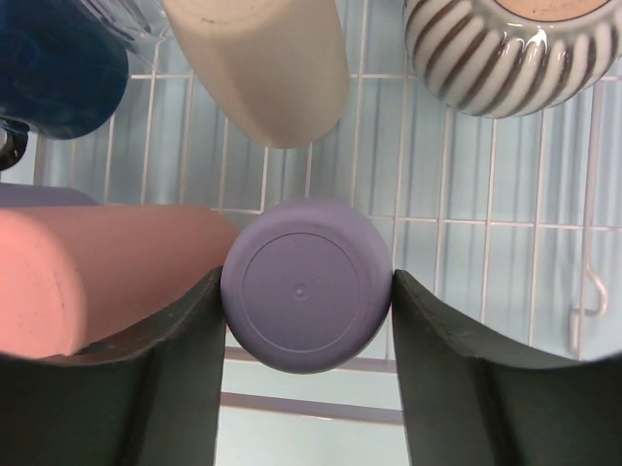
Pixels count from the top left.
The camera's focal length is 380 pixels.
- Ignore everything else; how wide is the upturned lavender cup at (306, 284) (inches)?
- ~2.2 inches
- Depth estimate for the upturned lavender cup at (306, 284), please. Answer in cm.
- ~12.1 centimetres
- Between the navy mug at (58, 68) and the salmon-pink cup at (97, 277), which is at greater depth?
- the navy mug
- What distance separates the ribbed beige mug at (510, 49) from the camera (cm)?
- ~14.6 centimetres
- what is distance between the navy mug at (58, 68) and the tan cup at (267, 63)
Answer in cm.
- ~13.2 centimetres
